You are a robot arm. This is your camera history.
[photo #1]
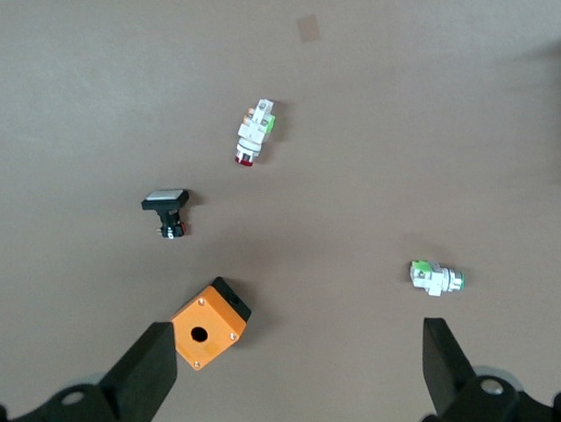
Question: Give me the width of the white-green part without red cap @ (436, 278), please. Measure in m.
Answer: Maybe 0.037 meters.

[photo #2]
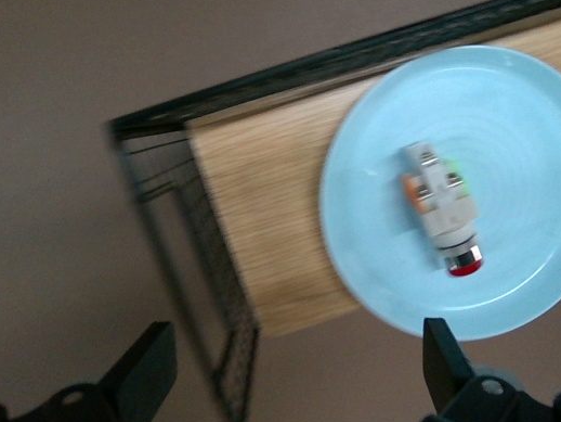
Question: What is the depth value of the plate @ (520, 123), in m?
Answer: Roughly 0.265 meters.

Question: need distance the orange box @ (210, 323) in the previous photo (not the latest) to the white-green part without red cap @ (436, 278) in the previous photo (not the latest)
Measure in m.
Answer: It's about 0.284 meters.

